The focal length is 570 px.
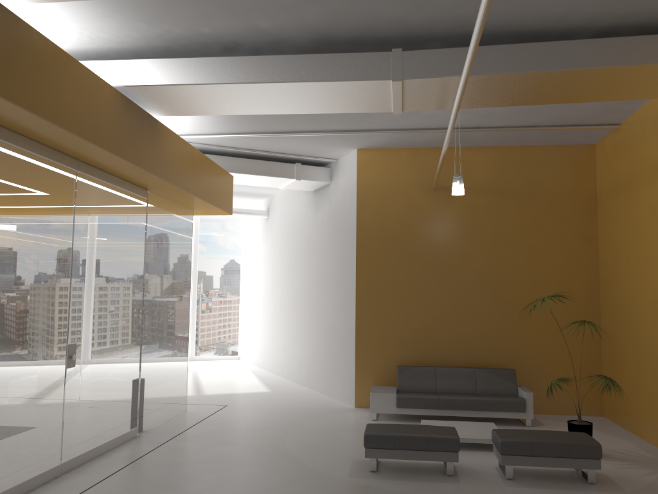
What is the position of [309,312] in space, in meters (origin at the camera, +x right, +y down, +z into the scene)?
(-0.41, 1.38, 11.92)

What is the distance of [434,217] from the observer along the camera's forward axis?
9.85 meters

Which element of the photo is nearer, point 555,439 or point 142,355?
point 555,439

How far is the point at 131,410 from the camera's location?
290 inches

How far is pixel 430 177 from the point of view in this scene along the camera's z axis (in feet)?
32.6

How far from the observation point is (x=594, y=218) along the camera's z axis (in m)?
9.52

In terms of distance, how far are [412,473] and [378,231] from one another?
474cm

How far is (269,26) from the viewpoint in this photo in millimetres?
5620

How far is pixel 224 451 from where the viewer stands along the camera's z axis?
22.3ft

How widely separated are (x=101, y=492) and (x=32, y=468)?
71cm

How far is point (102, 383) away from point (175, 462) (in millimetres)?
1279

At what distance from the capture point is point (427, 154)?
9.97 m

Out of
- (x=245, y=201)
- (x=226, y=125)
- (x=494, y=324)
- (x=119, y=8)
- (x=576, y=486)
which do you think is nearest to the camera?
(x=119, y=8)

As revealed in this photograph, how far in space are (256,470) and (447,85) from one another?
4.51m

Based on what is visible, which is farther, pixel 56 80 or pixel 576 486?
pixel 576 486

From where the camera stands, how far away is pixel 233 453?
6.73 m

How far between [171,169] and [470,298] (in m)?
5.31

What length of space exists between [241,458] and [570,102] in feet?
18.0

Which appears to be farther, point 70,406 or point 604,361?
point 604,361

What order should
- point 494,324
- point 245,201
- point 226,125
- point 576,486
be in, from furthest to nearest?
point 245,201, point 494,324, point 226,125, point 576,486

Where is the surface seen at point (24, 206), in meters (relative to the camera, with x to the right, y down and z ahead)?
(-2.82, -0.38, 5.28)

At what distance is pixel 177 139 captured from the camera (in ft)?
24.9

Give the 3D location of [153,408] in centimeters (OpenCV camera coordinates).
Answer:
(-246, 226, 801)
